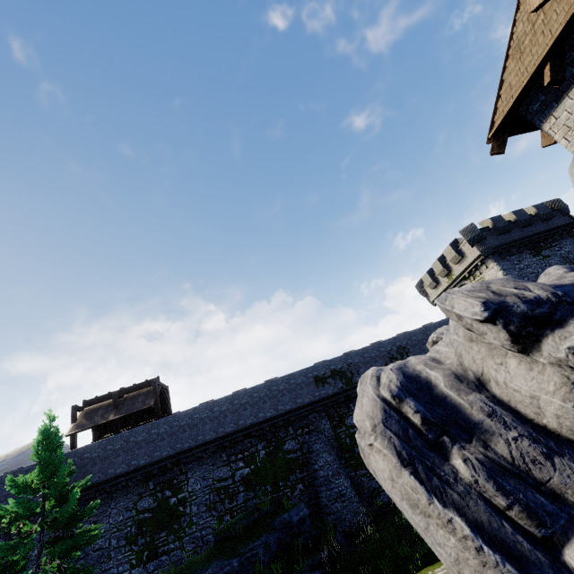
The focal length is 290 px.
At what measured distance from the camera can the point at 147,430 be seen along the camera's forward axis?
67.3ft

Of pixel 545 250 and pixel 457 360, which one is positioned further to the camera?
pixel 545 250

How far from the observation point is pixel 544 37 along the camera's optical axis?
19.7ft

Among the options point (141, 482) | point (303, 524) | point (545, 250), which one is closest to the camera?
point (303, 524)

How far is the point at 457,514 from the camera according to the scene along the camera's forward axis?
2.88 m

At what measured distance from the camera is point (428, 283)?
33188mm

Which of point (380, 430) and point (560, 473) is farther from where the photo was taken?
point (380, 430)

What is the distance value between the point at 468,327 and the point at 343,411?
2051 centimetres

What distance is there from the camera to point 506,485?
9.39 feet

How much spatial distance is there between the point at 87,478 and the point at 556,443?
1845cm

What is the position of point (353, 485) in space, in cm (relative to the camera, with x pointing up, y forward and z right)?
(-1345, 1944, 453)

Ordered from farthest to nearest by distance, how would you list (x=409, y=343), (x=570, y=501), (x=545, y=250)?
(x=545, y=250) → (x=409, y=343) → (x=570, y=501)

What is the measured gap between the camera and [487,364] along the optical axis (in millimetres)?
3779

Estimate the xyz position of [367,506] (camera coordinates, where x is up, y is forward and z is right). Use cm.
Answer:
(-1452, 1900, 531)

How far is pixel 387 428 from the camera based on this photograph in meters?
3.77

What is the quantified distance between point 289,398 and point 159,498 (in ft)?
34.8

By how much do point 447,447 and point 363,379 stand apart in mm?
1714

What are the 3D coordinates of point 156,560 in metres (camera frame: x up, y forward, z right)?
(-16.64, 17.48, -7.95)

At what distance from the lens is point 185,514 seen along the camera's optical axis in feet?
61.1

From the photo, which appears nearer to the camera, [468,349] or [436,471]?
[436,471]

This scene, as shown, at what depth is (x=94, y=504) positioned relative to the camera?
528 inches

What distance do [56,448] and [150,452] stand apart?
7.10m

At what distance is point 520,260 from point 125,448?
35.2 m
